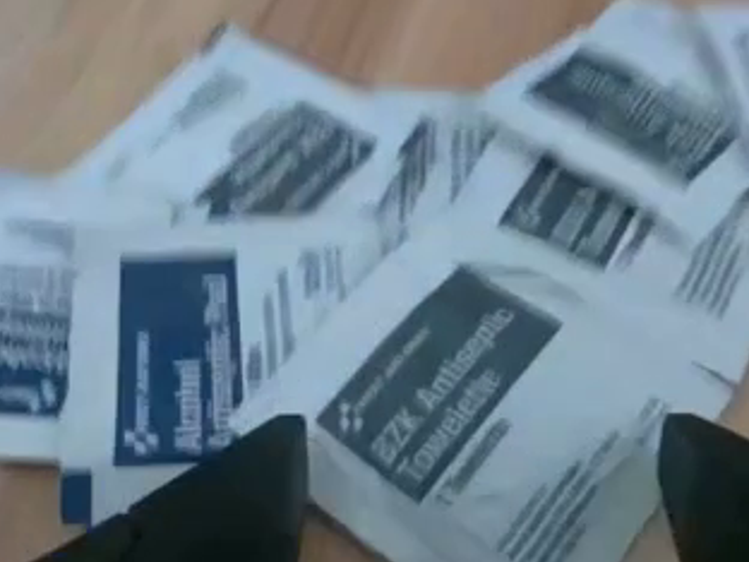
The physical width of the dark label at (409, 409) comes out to two centimetres.
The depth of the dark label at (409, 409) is twelve centimetres.
